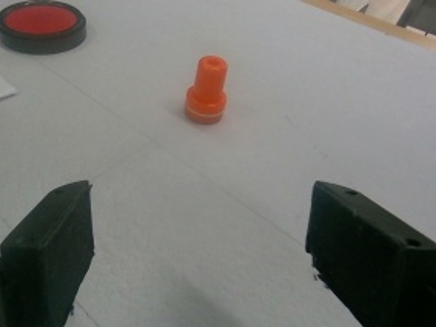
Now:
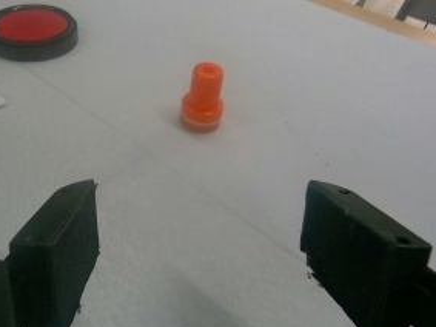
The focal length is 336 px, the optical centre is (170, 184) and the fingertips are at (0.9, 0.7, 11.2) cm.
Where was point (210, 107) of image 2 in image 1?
[214, 99]
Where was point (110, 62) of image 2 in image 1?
[117, 56]
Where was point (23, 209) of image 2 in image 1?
[34, 190]
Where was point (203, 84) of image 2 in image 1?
[208, 76]
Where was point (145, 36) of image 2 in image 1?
[151, 32]
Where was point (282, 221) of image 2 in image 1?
[285, 214]
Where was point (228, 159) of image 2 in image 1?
[231, 149]
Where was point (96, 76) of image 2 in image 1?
[103, 69]
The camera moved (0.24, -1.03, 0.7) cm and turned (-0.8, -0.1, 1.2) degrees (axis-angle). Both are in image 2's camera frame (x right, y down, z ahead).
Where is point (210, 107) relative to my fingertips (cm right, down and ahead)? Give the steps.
Match in image 1: (214, 99)
Lens distortion: small
With the camera's turn undone = (214, 99) rotated by (0.8, 0.1, -1.2) degrees = (213, 93)
Disparity in y = 93 − 107 = -14 px
Pixels from centre = 93 − 184 = -91 px
Depth = (focal length × move down − pixels from centre × move ahead) / disparity = (336 × (-1.03) − (-91) × 0.7) / (-14) = (-346.08 − (-63.7)) / (-14) = -282.38 / (-14) = 20.2 cm
Right of the camera = (x − centre x) × depth / focal length = (210 − 170) × 20.2 / 336 = 2.4 cm
Down from the camera = (y − centre y) × depth / focal length = (107 − 184) × 20.2 / 336 = -4.6 cm
Offset = (right, down, depth) − fingertips = (2.4, -4.6, 20.2) − (0.9, 0.7, 11.2) = (1.5, -5.3, 9.0) cm
If I closed now, would that point be between the fingertips? no
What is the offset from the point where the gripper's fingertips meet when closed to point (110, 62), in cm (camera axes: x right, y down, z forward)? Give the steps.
Match in image 1: (117, 56)
Lens distortion: small
With the camera's turn undone = (117, 56) rotated by (0.8, 0.1, -1.2) degrees = (115, 52)
Disparity in y = 52 − 62 = -10 px
Pixels from centre = 52 − 184 = -132 px
Depth = (focal length × move down − pixels from centre × move ahead) / disparity = (336 × (-1.03) − (-132) × 0.7) / (-10) = (-346.08 − (-92.4)) / (-10) = -253.68 / (-10) = 25.4 cm
Right of the camera = (x − centre x) × depth / focal length = (110 − 170) × 25.4 / 336 = -4.5 cm
Down from the camera = (y − centre y) × depth / focal length = (62 − 184) × 25.4 / 336 = -9.2 cm
Offset = (right, down, depth) − fingertips = (-4.5, -9.2, 25.4) − (0.9, 0.7, 11.2) = (-5.4, -9.9, 14.2) cm
If I closed now, would that point be between the fingertips? no
